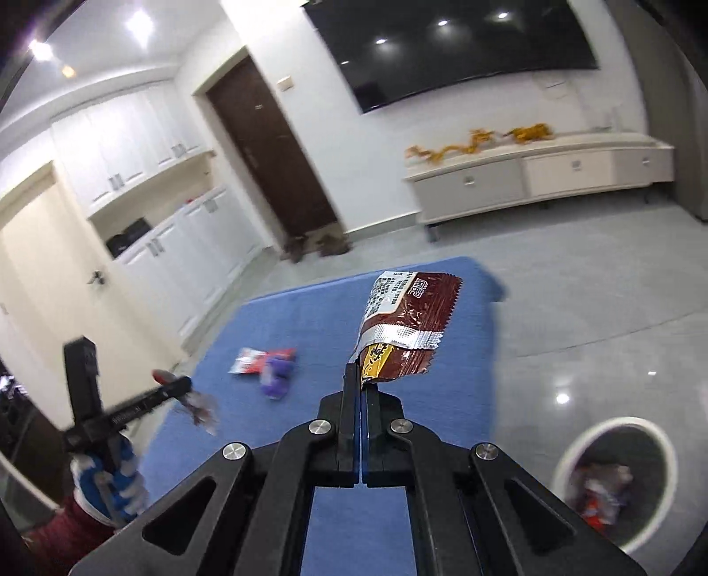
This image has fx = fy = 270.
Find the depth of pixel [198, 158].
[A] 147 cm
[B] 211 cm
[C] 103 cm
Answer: [B] 211 cm
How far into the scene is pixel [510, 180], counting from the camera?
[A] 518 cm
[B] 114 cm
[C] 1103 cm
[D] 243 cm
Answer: [B] 114 cm
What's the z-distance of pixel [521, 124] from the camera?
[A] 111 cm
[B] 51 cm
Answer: [A] 111 cm
